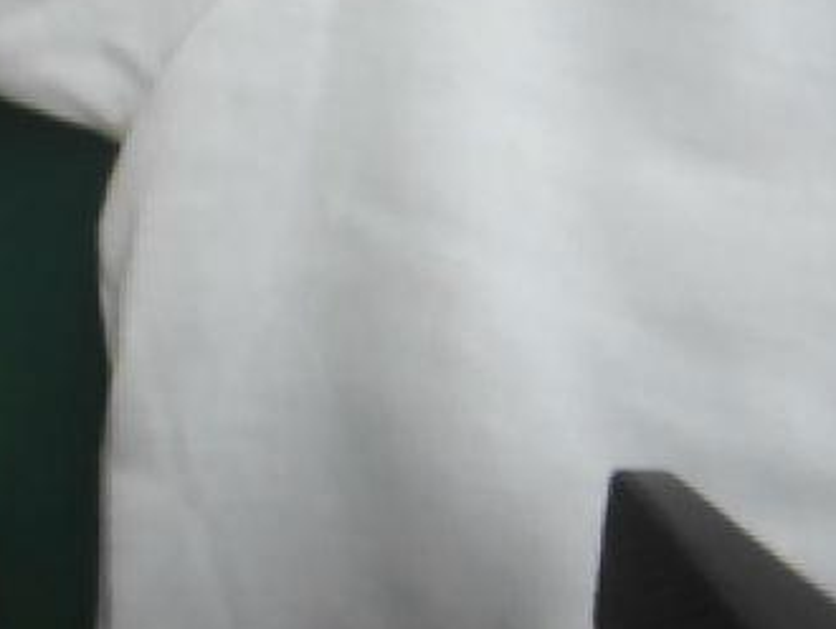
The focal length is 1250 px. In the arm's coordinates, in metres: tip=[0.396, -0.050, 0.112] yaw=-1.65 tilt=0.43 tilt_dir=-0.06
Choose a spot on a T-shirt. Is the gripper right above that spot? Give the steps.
T-shirt: at (594, 69)
Spot straight below the gripper: (304, 505)
Offset right in the picture ≈ 0.038 m
Offset up in the picture ≈ 0.053 m
Picture right, in the arm's axes = (cos(yaw), sin(yaw)) = (cos(-1.65), sin(-1.65)) = (-0.079, -0.997)
Picture up, in the arm's axes = (-sin(yaw), cos(yaw)) = (0.997, -0.079)
Move = offset right × picture right + offset up × picture up = 0.038 × (-0.079, -0.997) + 0.053 × (0.997, -0.079) = (0.050, -0.042) m
Goal = tip + move = (0.396, -0.050) + (0.050, -0.042) = (0.446, -0.092) m
Distance to move = √(0.050² + (-0.042)²) = 0.065 m
Lined up (within 0.02 m)? 0.065 ≥ 0.02, so no
